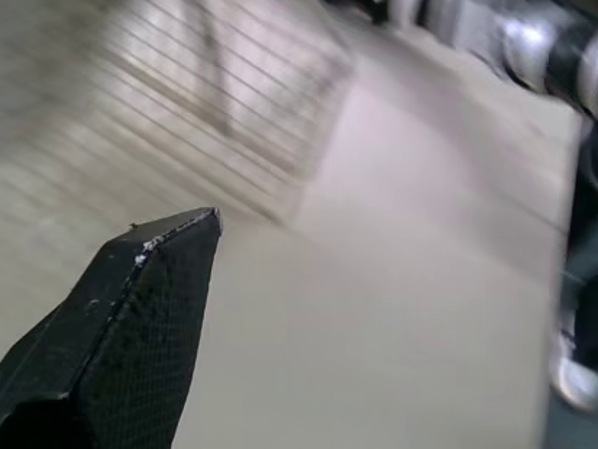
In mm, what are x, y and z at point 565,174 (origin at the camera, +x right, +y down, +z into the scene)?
(220, -41, 449)

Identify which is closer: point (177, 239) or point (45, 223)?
point (177, 239)

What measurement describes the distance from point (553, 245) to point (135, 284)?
0.363 meters

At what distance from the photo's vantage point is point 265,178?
1.143 feet

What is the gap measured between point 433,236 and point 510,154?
0.469ft

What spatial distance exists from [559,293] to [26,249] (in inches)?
11.76

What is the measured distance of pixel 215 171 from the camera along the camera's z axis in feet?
1.118

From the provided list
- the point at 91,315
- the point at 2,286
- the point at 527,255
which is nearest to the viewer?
the point at 91,315

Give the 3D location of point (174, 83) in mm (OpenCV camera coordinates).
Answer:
(-72, -82, 336)

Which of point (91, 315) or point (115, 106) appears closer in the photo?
point (91, 315)

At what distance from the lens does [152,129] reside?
0.348 metres

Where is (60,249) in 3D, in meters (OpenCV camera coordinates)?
(-0.110, 0.011, 0.281)

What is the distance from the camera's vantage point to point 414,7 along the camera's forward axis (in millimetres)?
451

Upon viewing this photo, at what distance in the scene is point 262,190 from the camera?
1.120ft

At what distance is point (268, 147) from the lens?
36.8cm

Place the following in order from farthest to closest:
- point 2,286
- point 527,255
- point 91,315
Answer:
1. point 527,255
2. point 2,286
3. point 91,315

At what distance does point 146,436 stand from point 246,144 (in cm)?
29.9

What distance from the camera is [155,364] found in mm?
77

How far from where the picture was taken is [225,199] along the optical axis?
328 mm

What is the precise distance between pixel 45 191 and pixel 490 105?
1.210 feet

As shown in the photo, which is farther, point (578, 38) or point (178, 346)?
point (578, 38)

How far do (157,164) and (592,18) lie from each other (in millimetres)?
319

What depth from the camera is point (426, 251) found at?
342 millimetres
